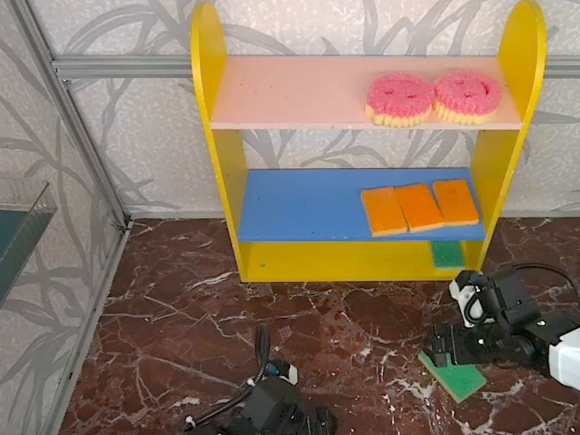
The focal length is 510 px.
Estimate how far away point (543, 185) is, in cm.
122.8
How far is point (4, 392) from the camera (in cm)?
85.9
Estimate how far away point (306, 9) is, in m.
0.907
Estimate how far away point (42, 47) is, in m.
0.916
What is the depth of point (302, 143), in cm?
112.8
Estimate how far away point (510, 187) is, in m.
0.915
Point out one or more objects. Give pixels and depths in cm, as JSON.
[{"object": "orange sponge", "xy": [419, 208], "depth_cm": 103.8}, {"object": "yellow sponge", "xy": [385, 213], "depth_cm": 104.2}, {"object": "orange sponge near shelf", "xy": [456, 205], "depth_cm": 103.9}, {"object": "yellow shelf with coloured boards", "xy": [291, 225], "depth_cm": 101.8}]
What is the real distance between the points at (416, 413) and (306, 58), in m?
0.686
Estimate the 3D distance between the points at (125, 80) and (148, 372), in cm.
56.9
